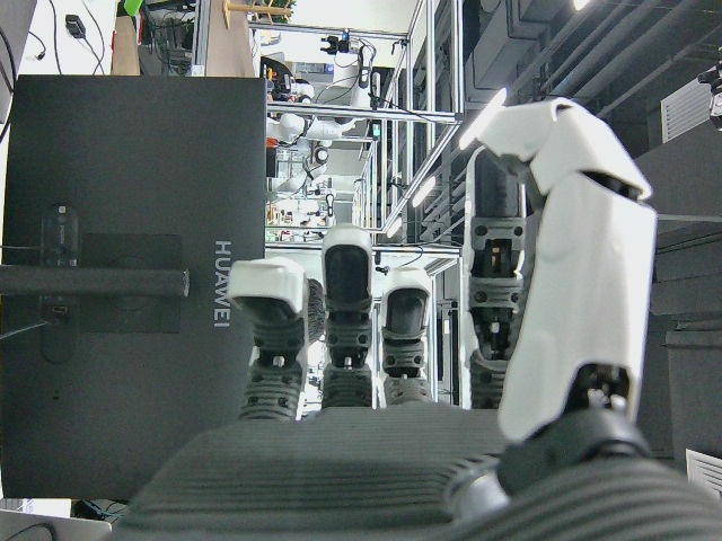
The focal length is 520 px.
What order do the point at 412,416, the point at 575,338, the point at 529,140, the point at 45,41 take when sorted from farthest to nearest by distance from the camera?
the point at 45,41
the point at 412,416
the point at 529,140
the point at 575,338

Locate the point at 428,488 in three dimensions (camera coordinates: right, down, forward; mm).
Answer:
(11, 37, 90)

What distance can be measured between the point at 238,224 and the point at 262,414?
1.565 feet

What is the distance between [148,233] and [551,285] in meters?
0.618

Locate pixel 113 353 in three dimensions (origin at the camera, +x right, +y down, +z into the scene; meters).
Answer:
(-0.299, 0.095, 0.627)

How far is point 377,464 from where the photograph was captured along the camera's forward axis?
9.5 centimetres

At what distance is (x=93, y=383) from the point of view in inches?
24.54

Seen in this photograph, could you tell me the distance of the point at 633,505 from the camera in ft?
0.223

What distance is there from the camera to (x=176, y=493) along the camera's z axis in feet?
0.414

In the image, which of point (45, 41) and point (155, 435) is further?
point (45, 41)

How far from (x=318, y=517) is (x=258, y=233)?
0.578 metres

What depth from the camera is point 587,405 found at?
0.300 ft

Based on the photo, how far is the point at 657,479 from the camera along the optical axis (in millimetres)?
72

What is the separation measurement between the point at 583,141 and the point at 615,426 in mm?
56

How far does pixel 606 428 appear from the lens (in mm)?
84

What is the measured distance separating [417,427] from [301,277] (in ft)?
0.214

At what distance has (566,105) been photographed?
0.114 meters

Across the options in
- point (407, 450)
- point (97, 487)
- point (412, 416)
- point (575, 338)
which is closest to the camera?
point (575, 338)

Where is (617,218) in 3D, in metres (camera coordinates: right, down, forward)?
(0.047, -0.010, 0.097)

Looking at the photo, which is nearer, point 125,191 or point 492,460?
point 492,460

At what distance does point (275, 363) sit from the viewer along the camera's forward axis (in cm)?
18.2
